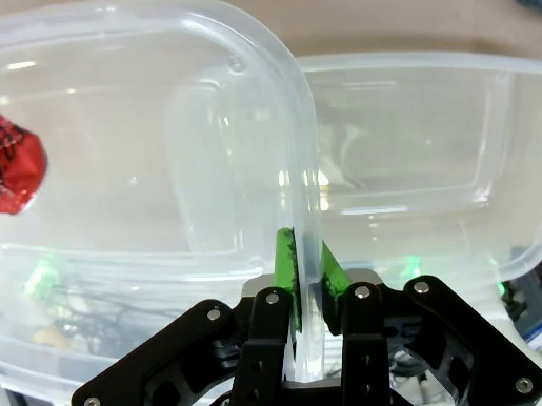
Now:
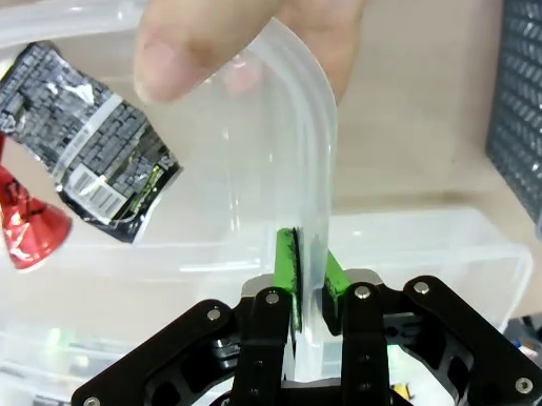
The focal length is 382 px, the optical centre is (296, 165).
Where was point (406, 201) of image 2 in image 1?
[429, 45]
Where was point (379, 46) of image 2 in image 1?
out of view
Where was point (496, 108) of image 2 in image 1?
out of view
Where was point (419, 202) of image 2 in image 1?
[444, 47]
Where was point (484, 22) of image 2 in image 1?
out of view
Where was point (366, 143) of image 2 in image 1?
out of view
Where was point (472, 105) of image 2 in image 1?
out of view
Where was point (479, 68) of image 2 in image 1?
out of view
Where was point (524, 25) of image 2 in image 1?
out of view
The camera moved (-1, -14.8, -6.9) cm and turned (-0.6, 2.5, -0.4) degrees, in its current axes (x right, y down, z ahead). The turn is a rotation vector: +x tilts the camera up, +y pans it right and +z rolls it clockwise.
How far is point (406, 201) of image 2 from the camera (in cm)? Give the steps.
Same point in image 1: (429, 45)
Lens distortion: too large to triangulate
Depth ≈ 39.0 cm
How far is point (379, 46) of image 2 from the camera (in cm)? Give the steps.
Same point in image 1: out of view, so can't triangulate
Depth ≈ 31.2 cm
